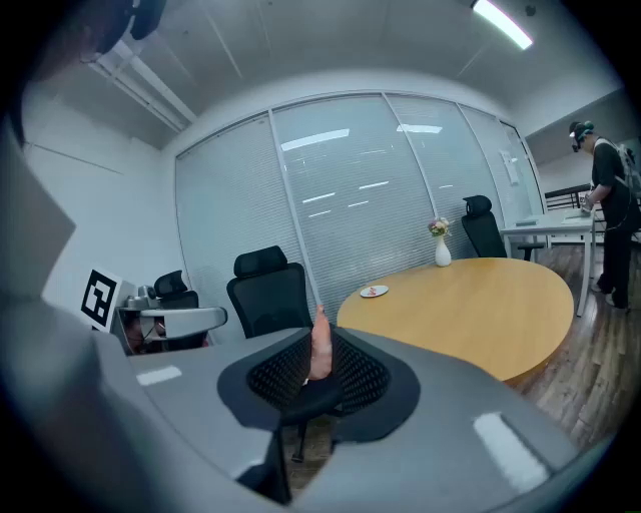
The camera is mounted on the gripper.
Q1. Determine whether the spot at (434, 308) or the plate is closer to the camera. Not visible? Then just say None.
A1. spot at (434, 308)

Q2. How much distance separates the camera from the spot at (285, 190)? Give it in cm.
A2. 104.9

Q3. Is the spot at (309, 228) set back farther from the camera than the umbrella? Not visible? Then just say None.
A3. None

